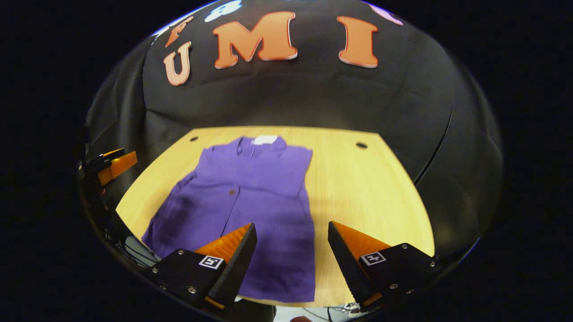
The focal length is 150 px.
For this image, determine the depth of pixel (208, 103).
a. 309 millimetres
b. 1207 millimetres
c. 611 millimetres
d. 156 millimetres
c
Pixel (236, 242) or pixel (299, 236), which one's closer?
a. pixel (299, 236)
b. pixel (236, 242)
b
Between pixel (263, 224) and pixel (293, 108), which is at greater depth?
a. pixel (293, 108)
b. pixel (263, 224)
a
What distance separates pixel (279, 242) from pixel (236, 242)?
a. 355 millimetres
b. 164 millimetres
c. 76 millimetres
b
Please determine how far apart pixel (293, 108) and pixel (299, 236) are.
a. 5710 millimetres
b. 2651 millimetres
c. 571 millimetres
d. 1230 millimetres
c
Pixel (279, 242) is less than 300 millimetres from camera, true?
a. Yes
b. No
a
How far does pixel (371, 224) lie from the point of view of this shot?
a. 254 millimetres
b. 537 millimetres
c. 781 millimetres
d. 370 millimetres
a
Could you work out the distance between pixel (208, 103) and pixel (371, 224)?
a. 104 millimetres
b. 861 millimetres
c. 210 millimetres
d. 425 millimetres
b
